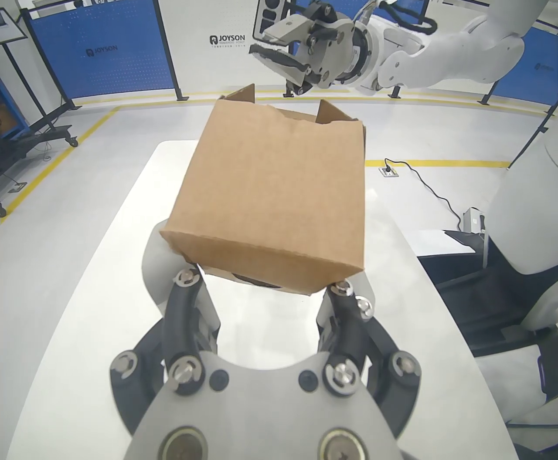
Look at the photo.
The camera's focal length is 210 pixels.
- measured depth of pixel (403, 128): 220 cm.
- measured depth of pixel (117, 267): 35 cm.
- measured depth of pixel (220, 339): 28 cm.
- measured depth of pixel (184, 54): 240 cm.
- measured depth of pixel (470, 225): 118 cm.
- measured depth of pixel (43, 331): 85 cm.
